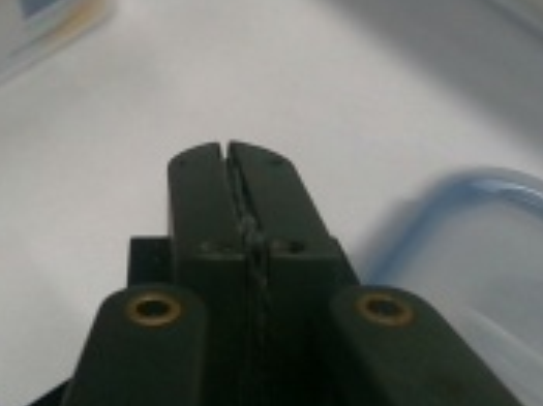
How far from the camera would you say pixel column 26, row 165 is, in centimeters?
The camera is 18.5 centimeters from pixel column 26, row 165.

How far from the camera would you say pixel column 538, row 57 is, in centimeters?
The camera is 22.8 centimeters from pixel column 538, row 57.

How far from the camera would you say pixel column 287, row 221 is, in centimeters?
The camera is 8.8 centimeters from pixel column 287, row 221.

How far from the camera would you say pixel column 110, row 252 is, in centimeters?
The camera is 17.6 centimeters from pixel column 110, row 252.

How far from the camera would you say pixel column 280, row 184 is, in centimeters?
The camera is 9.7 centimeters from pixel column 280, row 184.

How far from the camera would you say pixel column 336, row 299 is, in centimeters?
The camera is 7.6 centimeters from pixel column 336, row 299.

